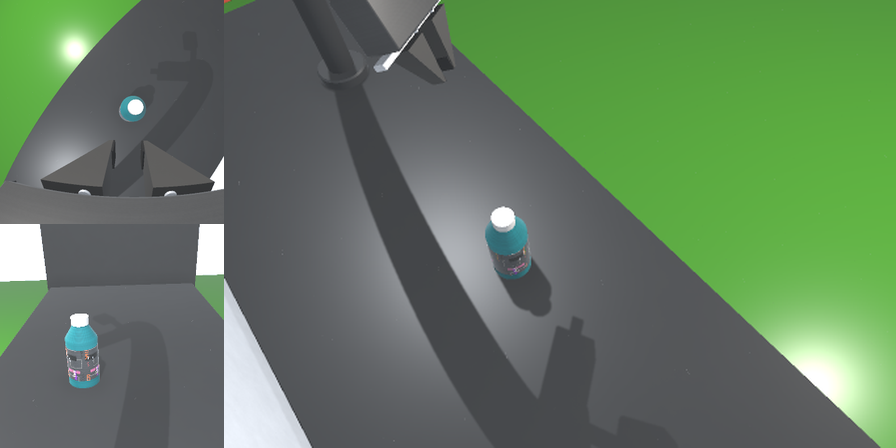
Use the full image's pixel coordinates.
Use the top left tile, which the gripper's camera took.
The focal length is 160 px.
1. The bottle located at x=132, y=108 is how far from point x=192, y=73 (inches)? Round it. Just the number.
11
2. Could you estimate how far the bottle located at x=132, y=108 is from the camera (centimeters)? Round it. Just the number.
31
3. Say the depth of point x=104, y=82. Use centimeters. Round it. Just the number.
44
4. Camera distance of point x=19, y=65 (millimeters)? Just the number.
1381
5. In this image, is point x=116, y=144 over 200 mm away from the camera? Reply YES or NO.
YES.
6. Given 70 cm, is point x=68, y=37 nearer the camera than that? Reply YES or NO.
NO.
